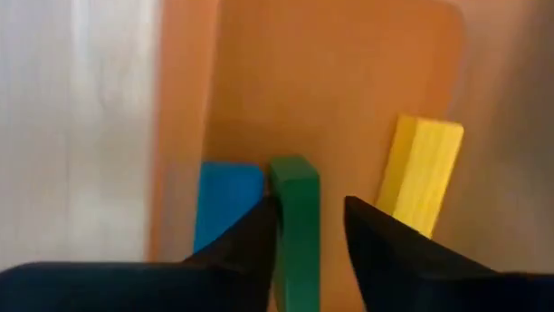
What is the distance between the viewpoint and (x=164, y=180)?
10.2cm

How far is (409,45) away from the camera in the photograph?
11.5cm

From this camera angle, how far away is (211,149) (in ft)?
0.353

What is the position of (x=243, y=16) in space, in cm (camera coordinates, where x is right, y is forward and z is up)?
(-1.1, 9.9, 4.7)

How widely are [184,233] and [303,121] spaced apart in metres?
0.063

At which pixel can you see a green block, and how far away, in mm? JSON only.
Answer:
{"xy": [296, 188], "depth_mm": 92}

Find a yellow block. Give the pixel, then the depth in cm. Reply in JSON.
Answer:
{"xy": [423, 170], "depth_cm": 11.1}

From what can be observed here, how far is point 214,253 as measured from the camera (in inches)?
2.50

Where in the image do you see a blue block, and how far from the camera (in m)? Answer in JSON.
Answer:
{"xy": [229, 202], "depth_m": 0.106}

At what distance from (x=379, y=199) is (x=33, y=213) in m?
0.126

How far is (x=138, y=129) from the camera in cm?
9.3

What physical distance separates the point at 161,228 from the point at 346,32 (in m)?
0.099

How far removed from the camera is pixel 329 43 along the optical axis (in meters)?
0.108

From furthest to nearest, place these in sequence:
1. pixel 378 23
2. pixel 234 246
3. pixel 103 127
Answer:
pixel 378 23 → pixel 103 127 → pixel 234 246

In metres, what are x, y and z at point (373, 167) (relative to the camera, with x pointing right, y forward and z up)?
(0.041, 0.125, -0.005)

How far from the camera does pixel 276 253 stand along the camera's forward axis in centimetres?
9.7

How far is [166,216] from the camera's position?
0.106m

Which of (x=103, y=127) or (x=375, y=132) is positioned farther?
(x=375, y=132)

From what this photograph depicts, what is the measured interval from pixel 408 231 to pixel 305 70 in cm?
6.6

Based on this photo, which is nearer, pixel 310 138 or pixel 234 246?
pixel 234 246
